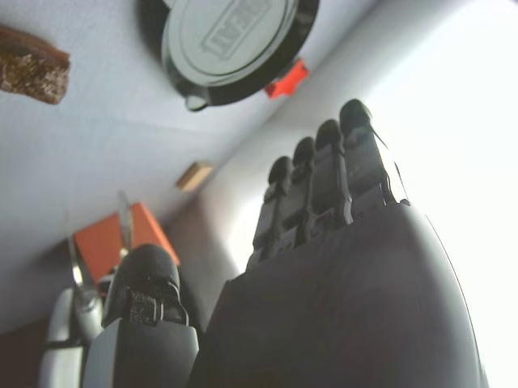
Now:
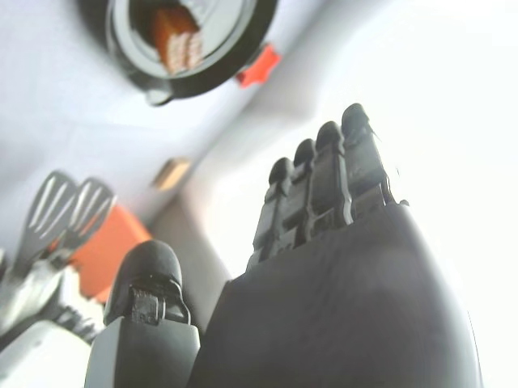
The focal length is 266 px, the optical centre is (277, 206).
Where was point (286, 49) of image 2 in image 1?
[314, 66]
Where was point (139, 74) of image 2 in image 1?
[183, 82]
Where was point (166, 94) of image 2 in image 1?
[203, 100]
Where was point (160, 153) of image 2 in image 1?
[187, 156]
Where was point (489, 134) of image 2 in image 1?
[508, 158]
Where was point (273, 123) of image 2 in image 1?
[296, 134]
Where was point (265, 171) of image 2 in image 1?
hidden
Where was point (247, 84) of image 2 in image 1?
[275, 96]
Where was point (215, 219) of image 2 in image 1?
[232, 222]
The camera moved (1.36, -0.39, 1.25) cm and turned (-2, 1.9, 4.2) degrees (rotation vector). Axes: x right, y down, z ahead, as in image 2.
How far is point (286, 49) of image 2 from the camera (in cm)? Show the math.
Same point in image 1: (314, 66)
Lens distortion: small
Without the rotation = (314, 66) rotated by (2, -1.9, -4.2) degrees = (295, 52)
Parallax in x = 295 - 286 = 9 px, too small to triangulate
Estimated depth ~ 38.2 cm
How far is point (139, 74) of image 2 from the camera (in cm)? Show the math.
Same point in image 1: (183, 82)
Lens distortion: small
Without the rotation = (183, 82) rotated by (2, -1.9, -4.2) degrees = (162, 77)
Parallax in x = 162 - 139 = 23 px
Pixels from centre = 162 - 277 = -115 px
Depth = (focal length * move right - pixels from centre * move ahead) / parallax = (266 * 1.36 - (-115) * 1.25) / 23 = (361.76 - (-143.75)) / 23 = 505.51 / 23 = 22.0 cm
